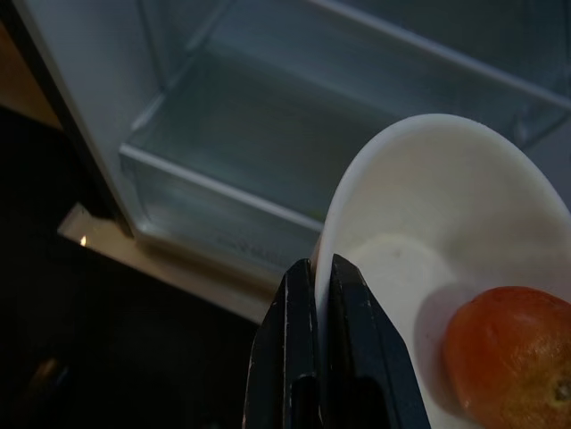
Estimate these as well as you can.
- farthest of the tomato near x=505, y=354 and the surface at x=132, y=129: The surface at x=132, y=129.
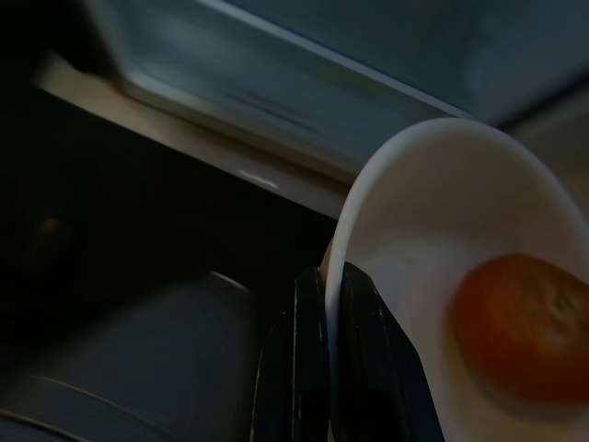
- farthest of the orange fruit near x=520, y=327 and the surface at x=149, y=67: The surface at x=149, y=67.
